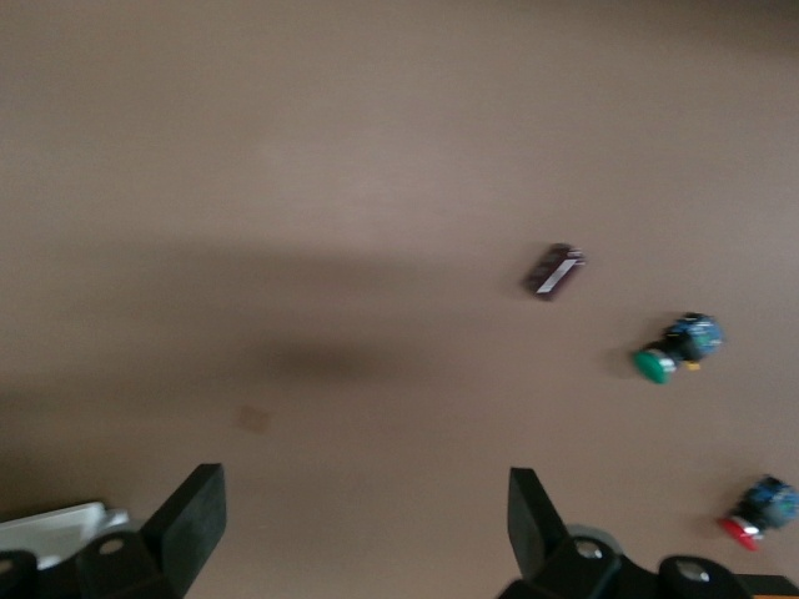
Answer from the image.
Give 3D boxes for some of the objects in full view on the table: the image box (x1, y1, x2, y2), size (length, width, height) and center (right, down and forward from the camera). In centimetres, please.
- bottle with green cap: [633, 312, 724, 384]; [8.6, 4.4, 2.8]; [27.6, 4.8, 47.9] cm

